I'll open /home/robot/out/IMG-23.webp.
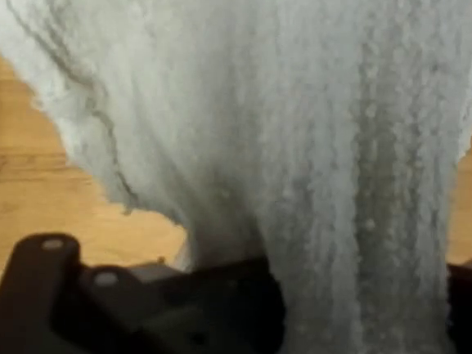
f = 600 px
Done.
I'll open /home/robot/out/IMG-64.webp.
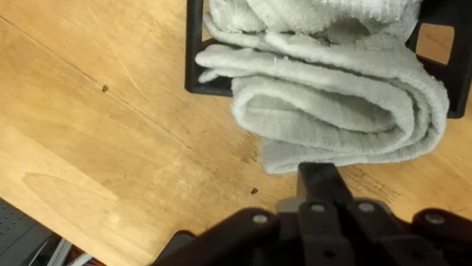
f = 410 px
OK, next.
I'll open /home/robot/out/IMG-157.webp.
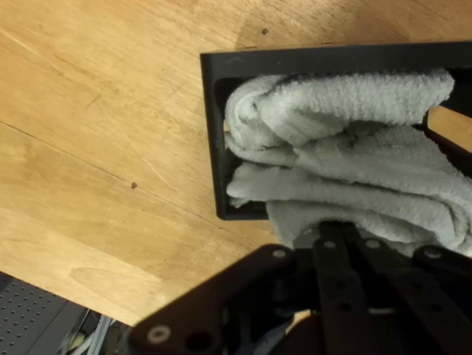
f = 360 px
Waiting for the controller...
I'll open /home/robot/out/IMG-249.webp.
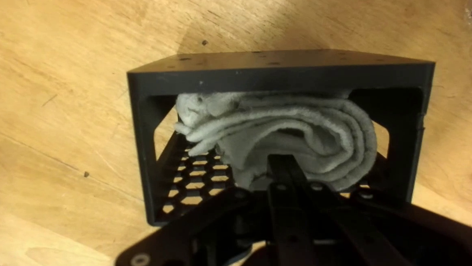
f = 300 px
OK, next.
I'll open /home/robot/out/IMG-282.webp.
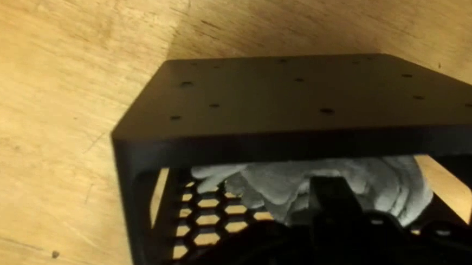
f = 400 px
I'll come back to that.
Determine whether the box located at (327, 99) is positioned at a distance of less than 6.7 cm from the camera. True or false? False
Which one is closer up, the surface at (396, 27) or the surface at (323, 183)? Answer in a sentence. I'd say the surface at (323, 183).
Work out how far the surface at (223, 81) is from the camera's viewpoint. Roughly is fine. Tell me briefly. 18 cm from the camera.
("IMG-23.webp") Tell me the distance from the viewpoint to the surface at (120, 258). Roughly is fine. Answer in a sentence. It's about 38 cm away.
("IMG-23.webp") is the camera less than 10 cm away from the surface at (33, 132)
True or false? False
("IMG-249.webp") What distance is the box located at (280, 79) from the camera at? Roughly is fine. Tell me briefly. 13 cm.
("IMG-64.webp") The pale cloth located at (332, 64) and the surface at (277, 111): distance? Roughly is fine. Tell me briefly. roughly 3 cm
